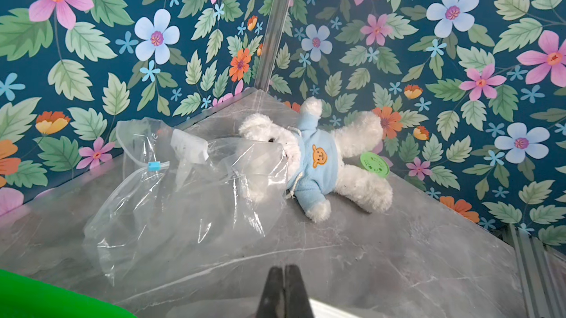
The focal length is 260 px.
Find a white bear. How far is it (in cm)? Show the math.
Pixel: (315, 149)
Edges: (305, 100), (325, 219)
Span in the image = sqrt((325 - 305)**2 + (219 - 100)**2) = 121 px
Actual span ~ 21.3 cm
Distance from the camera = focal length * actual span / span in the image = 260 * 21.3 / 121 = 45.8 cm
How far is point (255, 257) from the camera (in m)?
0.403
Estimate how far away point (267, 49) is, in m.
0.745
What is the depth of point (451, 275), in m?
0.481
